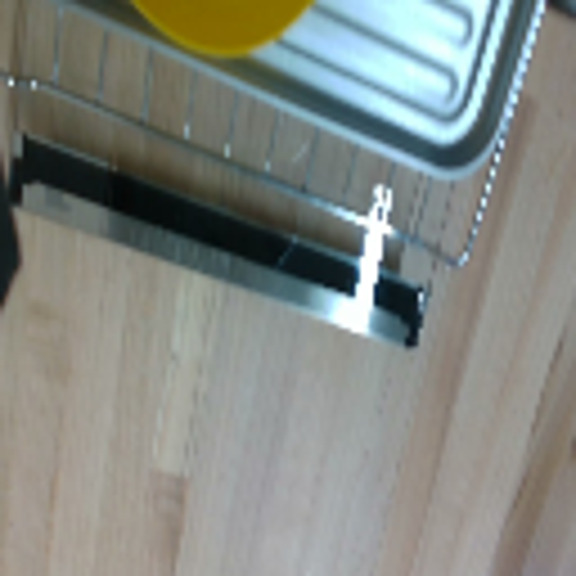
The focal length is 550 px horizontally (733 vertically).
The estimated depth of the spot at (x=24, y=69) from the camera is 329mm.
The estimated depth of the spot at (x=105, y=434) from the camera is 403mm.
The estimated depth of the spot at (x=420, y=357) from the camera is 397mm.
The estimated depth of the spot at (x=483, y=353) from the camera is 398mm.
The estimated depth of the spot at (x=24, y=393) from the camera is 392mm.
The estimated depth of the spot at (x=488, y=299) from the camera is 393mm.
